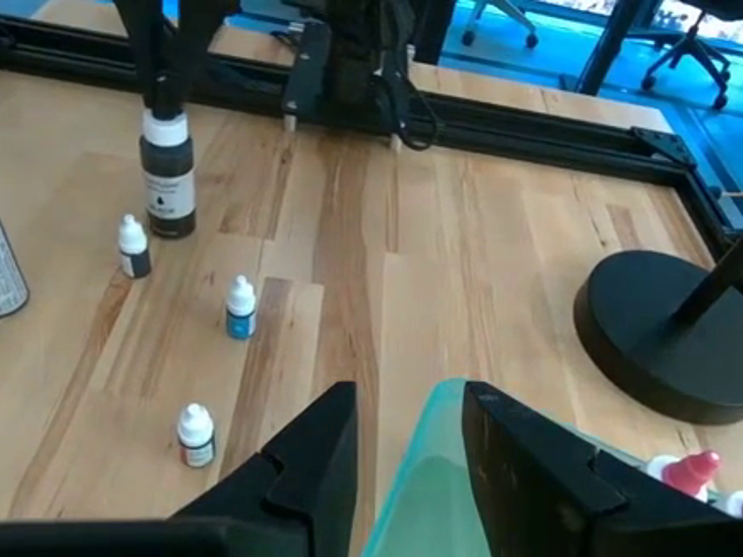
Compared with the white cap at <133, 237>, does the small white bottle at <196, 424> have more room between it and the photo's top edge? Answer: Yes.
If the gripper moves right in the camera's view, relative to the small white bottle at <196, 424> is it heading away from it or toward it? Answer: Away from it.
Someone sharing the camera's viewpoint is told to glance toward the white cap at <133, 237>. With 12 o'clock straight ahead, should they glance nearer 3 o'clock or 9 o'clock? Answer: 9 o'clock.
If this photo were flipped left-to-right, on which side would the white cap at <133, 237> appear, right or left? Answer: Right.
